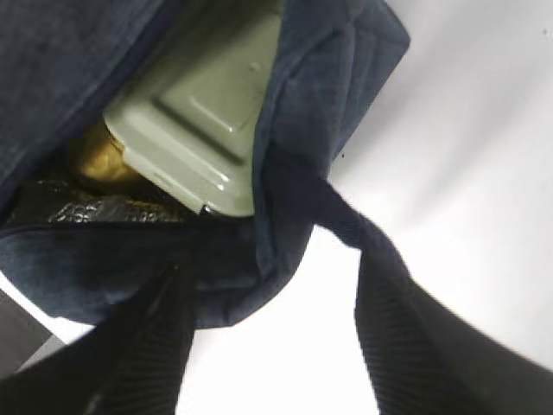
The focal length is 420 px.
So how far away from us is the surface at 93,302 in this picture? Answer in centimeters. 15
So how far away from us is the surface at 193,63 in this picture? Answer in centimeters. 18
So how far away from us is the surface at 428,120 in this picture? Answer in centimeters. 27
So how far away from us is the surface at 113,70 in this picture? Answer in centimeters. 13
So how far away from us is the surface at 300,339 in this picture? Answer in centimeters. 31
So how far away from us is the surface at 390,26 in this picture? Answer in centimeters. 26
